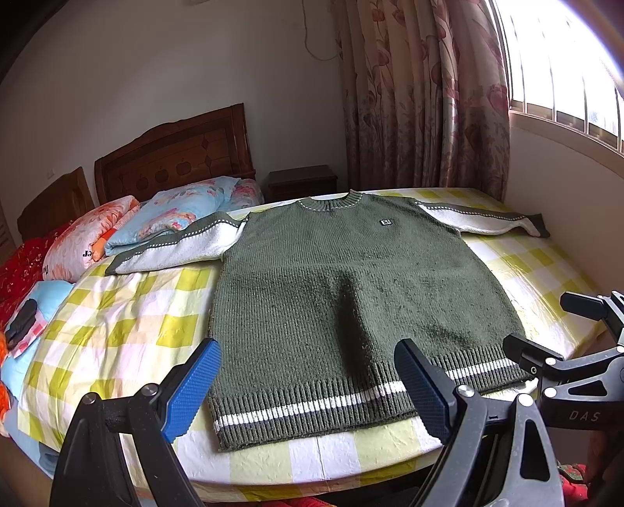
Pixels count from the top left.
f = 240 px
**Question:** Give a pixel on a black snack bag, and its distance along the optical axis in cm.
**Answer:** This image doesn't seem to have a black snack bag in it.

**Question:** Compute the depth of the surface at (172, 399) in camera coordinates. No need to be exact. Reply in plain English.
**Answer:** Relative to the camera, the surface at (172, 399) sits at a depth of 6 centimeters.

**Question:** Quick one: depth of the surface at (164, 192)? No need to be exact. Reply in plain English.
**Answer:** The surface at (164, 192) appears at a camera distance of 123 centimeters.

